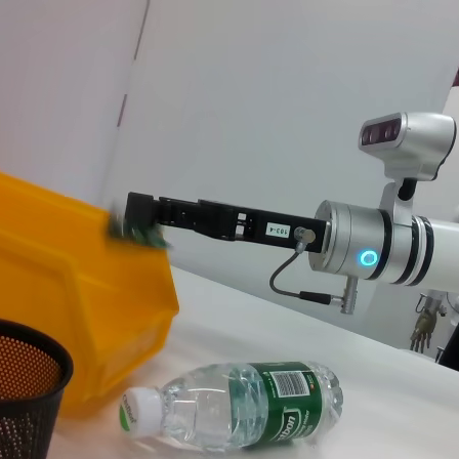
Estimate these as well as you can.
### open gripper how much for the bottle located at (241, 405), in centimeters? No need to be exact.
approx. 6 cm

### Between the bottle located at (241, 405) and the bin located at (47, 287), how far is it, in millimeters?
approx. 155 mm

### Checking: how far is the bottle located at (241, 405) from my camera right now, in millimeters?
approx. 440 mm

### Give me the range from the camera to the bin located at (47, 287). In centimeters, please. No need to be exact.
approx. 41 cm

